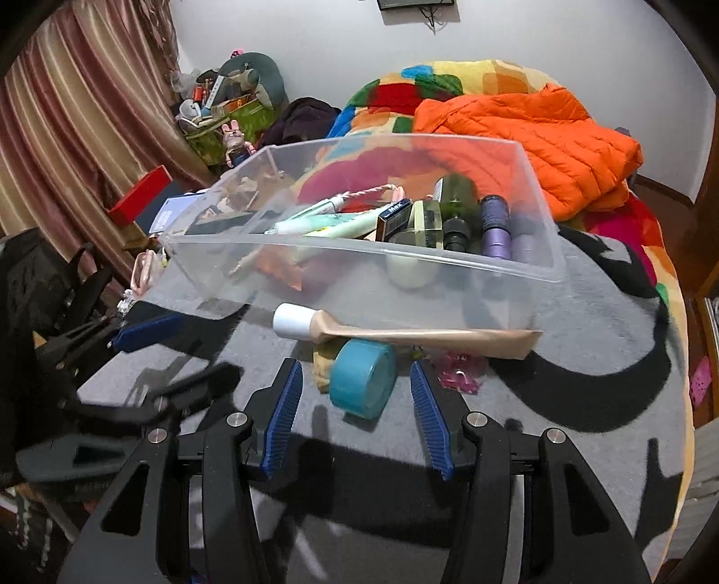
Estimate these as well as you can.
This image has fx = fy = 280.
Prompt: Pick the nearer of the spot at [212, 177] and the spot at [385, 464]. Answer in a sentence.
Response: The nearer to the camera, of the spot at [212, 177] and the spot at [385, 464], is the spot at [385, 464].

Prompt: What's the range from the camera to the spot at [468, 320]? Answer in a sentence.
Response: In this image, the depth of the spot at [468, 320] is roughly 0.129 m.

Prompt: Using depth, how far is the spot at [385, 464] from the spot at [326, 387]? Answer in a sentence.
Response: The spot at [326, 387] lies at a distance from the spot at [385, 464] of about 0.055 m.

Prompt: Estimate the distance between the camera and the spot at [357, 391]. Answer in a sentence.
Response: The scene depth at the spot at [357, 391] is 0.116 m.

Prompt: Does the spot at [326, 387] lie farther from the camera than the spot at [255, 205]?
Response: Nope.

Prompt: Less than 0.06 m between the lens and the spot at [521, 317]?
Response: Nope.

